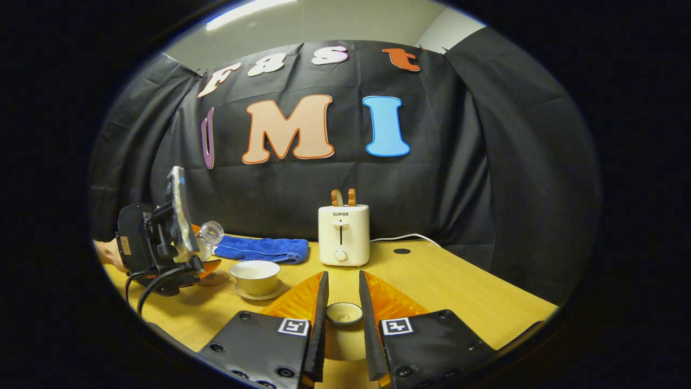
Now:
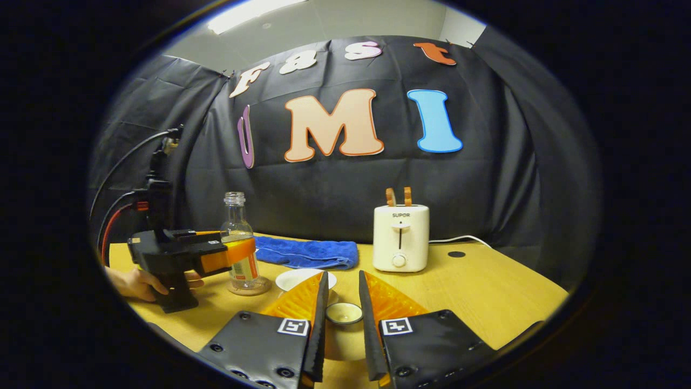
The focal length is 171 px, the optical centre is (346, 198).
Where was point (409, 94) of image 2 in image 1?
[364, 100]
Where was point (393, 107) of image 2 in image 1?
[347, 112]
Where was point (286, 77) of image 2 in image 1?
[253, 79]
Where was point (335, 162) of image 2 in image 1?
[288, 164]
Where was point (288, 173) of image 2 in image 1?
[245, 174]
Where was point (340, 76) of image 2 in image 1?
[302, 81]
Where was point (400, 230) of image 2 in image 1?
[341, 227]
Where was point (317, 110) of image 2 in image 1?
[275, 114]
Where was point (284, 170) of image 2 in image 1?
[242, 171]
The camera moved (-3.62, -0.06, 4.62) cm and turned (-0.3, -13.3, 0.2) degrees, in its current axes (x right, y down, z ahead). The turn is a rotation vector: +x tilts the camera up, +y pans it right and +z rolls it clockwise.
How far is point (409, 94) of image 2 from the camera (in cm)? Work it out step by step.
In image 1: (364, 100)
Lens distortion: too large to triangulate
Depth by eye: about 53.0 cm
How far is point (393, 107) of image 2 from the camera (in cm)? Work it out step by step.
In image 1: (347, 112)
Lens distortion: too large to triangulate
Depth by eye: about 55.0 cm
